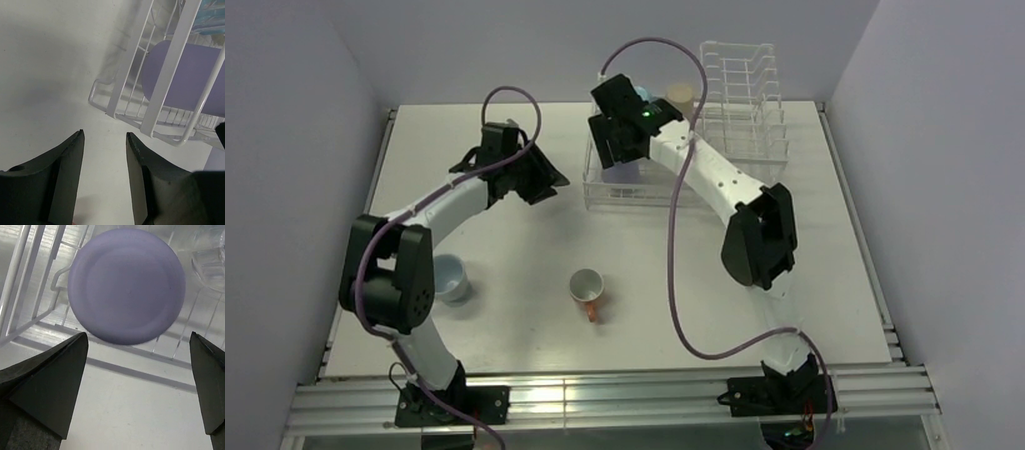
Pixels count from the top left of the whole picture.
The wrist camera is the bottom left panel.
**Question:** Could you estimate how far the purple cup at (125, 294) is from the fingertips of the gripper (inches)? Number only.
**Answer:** 1.8

